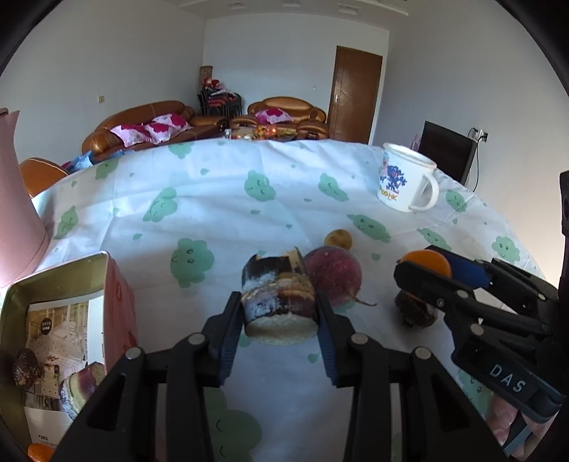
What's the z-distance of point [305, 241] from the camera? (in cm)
23.4 cm

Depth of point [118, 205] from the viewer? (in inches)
9.8 in

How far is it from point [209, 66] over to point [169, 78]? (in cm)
113.9 cm

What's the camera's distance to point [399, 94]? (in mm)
2324 mm

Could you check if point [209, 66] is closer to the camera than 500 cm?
yes

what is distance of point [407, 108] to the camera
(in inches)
85.0 in

